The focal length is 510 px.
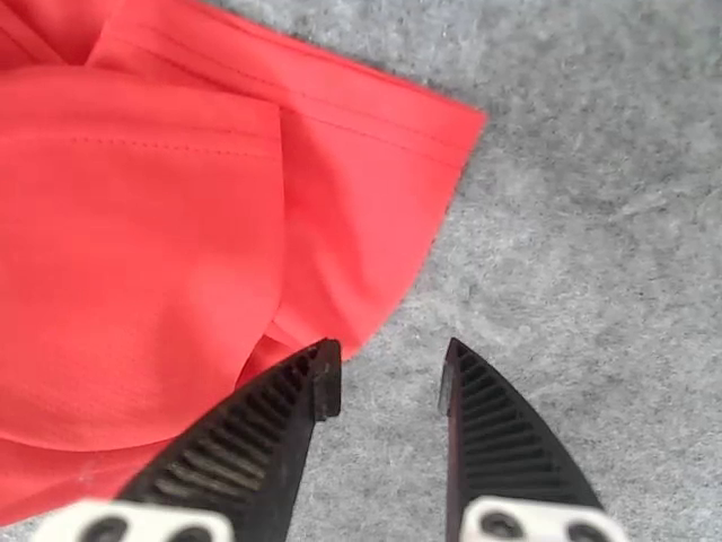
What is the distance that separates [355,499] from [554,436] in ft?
0.537

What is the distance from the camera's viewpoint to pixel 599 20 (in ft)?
0.488

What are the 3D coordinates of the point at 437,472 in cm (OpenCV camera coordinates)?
(3.0, 8.9, 22.7)

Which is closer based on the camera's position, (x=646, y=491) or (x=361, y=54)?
(x=361, y=54)

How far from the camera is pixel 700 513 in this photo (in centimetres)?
23.4

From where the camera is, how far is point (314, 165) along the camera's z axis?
0.552 ft

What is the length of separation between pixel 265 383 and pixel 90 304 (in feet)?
0.238

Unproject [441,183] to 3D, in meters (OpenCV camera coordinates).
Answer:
(0.024, -0.029, 0.169)

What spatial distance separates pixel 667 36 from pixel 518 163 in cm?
5.4

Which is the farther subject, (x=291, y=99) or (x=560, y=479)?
(x=291, y=99)

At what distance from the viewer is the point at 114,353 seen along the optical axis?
155mm

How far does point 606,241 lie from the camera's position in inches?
7.01

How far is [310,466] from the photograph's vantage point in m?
0.227

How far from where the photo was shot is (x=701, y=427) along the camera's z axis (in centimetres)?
21.3

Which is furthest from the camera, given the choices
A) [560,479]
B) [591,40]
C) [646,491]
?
[646,491]

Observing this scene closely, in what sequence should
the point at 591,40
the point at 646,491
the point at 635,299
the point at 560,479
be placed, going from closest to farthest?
the point at 560,479, the point at 591,40, the point at 635,299, the point at 646,491

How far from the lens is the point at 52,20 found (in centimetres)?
15.1

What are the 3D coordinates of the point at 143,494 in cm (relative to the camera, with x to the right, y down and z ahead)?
(-3.5, 3.5, 7.9)

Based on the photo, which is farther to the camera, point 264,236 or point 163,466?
point 264,236

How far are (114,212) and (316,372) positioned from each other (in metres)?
0.078

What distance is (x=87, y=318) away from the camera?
5.95 inches

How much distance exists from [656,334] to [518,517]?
14.9cm

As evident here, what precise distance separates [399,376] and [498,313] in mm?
47
